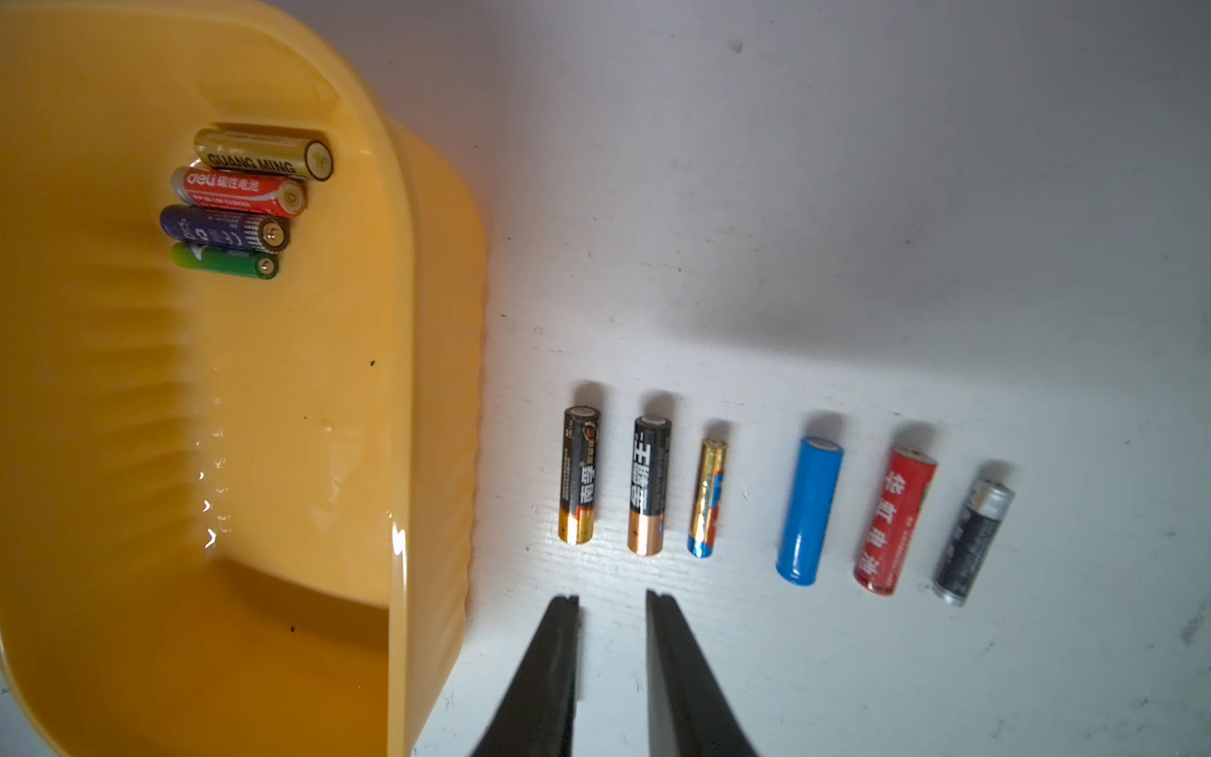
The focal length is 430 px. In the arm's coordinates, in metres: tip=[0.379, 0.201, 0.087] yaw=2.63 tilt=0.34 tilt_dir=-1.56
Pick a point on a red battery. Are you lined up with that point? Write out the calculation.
Red battery: at (910, 469)
Spot straight below the gripper: (635, 495)
Error right in the image ≈ 0.089 m
Error up in the image ≈ 0.015 m
Image right, in the arm's axes = (cos(yaw), sin(yaw)) = (cos(2.63), sin(2.63)) = (-0.872, 0.490)
Image up, in the arm's axes = (-sin(yaw), cos(yaw)) = (-0.490, -0.872)
Move = error right × image right + error up × image up = 0.089 × (-0.872, 0.490) + 0.015 × (-0.490, -0.872) = (-0.085, 0.031) m
Goal = tip + move = (0.379, 0.201) + (-0.085, 0.031) = (0.294, 0.232) m
Length of the move = √((-0.085)² + 0.031²) = 0.090 m
Lined up (within 0.02 m)? 0.090 ≥ 0.02, so no
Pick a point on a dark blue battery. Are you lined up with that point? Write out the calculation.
Dark blue battery: at (817, 469)
Spot straight below the gripper: (635, 495)
Error right in the image ≈ 0.062 m
Error up in the image ≈ 0.013 m
Image right, in the arm's axes = (cos(yaw), sin(yaw)) = (cos(2.63), sin(2.63)) = (-0.872, 0.490)
Image up, in the arm's axes = (-sin(yaw), cos(yaw)) = (-0.490, -0.872)
Move = error right × image right + error up × image up = 0.062 × (-0.872, 0.490) + 0.013 × (-0.490, -0.872) = (-0.060, 0.019) m
Goal = tip + move = (0.379, 0.201) + (-0.060, 0.019) = (0.319, 0.220) m
Length of the move = √((-0.060)² + 0.019²) = 0.063 m
Lined up (within 0.02 m)? 0.063 ≥ 0.02, so no
